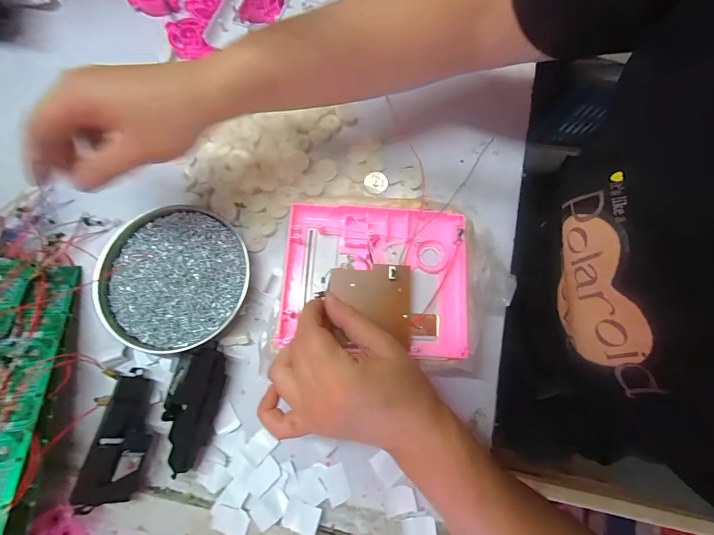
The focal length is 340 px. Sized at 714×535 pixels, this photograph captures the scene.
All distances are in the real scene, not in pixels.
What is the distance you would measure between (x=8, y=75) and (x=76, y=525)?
0.47 meters

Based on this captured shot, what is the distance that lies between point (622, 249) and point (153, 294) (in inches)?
14.71

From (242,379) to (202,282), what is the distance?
0.10 meters

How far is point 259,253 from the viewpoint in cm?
34.5

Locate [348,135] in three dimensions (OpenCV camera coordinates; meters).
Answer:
(-0.009, -0.148, 0.381)

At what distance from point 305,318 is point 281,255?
12.8 centimetres

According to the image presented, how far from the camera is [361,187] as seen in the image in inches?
14.32

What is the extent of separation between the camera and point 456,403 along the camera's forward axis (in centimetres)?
32.0

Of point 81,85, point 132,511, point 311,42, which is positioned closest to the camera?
point 81,85

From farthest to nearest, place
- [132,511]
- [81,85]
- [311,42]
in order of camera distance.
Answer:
[132,511], [311,42], [81,85]

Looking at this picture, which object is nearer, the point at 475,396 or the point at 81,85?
the point at 81,85

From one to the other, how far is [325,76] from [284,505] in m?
0.35

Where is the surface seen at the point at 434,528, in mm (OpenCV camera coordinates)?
(68, 225, 292)

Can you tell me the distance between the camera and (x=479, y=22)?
0.849 ft

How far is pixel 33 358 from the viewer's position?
11.00 inches

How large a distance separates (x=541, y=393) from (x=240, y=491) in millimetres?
309

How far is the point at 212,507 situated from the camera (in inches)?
11.25

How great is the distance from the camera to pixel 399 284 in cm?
30.5

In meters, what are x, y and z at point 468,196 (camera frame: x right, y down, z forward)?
(0.124, -0.080, 0.375)

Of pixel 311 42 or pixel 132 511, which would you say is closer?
pixel 311 42

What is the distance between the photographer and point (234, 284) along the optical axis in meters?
0.33

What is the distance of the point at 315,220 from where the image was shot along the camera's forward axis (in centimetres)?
32.0

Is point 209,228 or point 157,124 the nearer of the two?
point 157,124
